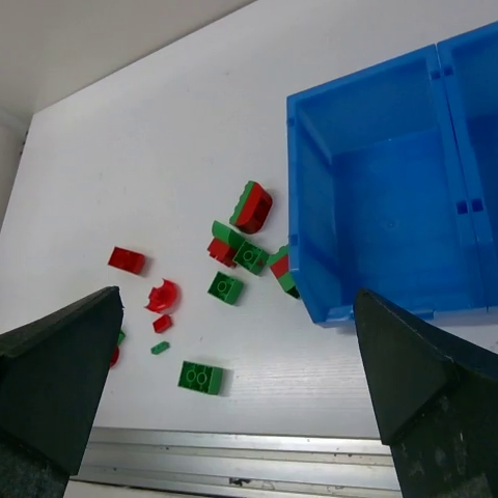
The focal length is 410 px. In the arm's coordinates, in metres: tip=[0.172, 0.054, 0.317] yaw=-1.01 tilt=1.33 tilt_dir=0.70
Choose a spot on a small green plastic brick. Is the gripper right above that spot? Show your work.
Small green plastic brick: pixel (197, 378)
Spot straight below the gripper: (408, 377)
Error right in the picture ≈ -0.235 m
Error up in the picture ≈ 0.009 m
Picture right, in the arm's axes = (cos(yaw), sin(yaw)) = (cos(-1.01), sin(-1.01)) = (0.532, -0.847)
Picture up, in the arm's axes = (-sin(yaw), cos(yaw)) = (0.847, 0.532)
Move = error right × picture right + error up × picture up = -0.235 × (0.532, -0.847) + 0.009 × (0.847, 0.532) = (-0.117, 0.204) m
Target = tip + move = (0.172, 0.054) + (-0.117, 0.204) = (0.055, 0.258) m
Length of the move = √((-0.117)² + 0.204²) = 0.235 m
Lined up (within 0.02 m)? 0.235 ≥ 0.02, so no
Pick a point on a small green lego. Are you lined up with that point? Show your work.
Small green lego: pixel (220, 230)
Spot straight below the gripper: (408, 377)
Error right in the picture ≈ -0.191 m
Error up in the picture ≈ 0.183 m
Picture right, in the arm's axes = (cos(yaw), sin(yaw)) = (cos(-1.01), sin(-1.01)) = (0.532, -0.847)
Picture up, in the arm's axes = (-sin(yaw), cos(yaw)) = (0.847, 0.532)
Move = error right × picture right + error up × picture up = -0.191 × (0.532, -0.847) + 0.183 × (0.847, 0.532) = (0.053, 0.259) m
Target = tip + move = (0.172, 0.054) + (0.053, 0.259) = (0.225, 0.313) m
Length of the move = √(0.053² + 0.259²) = 0.264 m
Lined up (within 0.02 m)? 0.264 ≥ 0.02, so no
